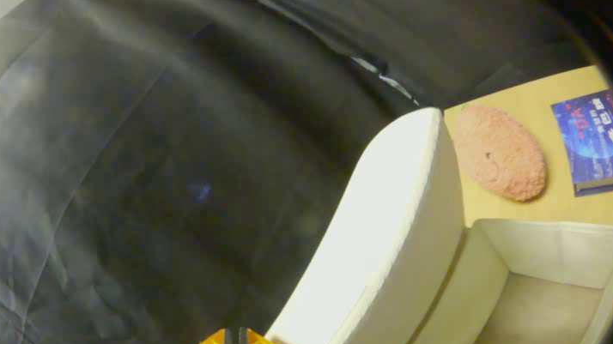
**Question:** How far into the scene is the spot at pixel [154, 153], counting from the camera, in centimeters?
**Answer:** about 46.8 centimeters

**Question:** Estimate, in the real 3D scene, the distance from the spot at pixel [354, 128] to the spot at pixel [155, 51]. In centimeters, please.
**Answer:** about 49.6 centimeters

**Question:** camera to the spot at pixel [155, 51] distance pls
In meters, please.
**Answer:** about 0.507 meters

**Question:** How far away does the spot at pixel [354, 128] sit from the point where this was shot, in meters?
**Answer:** about 0.679 meters

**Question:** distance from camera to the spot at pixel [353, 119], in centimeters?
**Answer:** about 68.2 centimeters

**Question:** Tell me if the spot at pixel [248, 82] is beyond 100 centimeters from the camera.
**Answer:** no

